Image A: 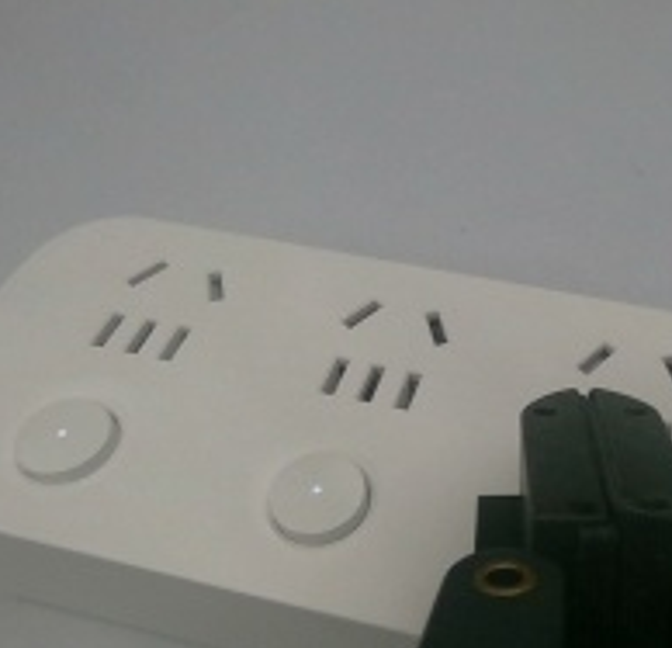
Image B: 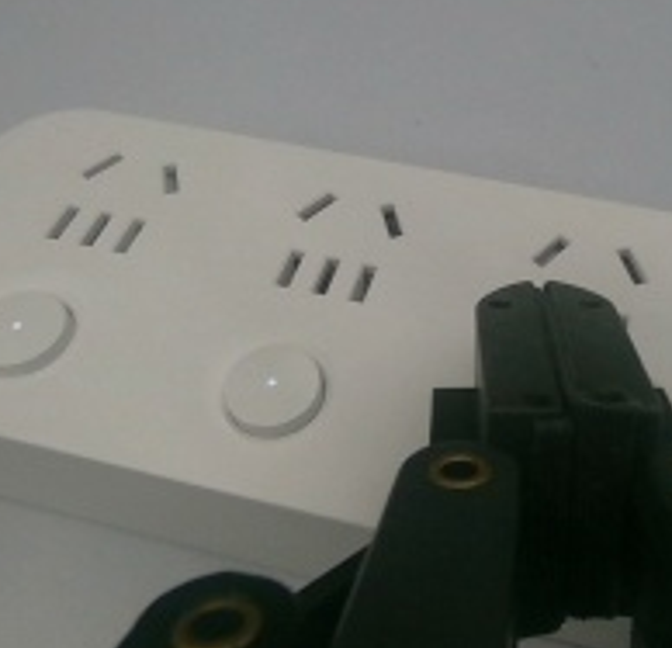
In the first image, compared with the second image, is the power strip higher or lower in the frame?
Lower
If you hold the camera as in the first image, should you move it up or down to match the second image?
Down
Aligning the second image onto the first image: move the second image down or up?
Down
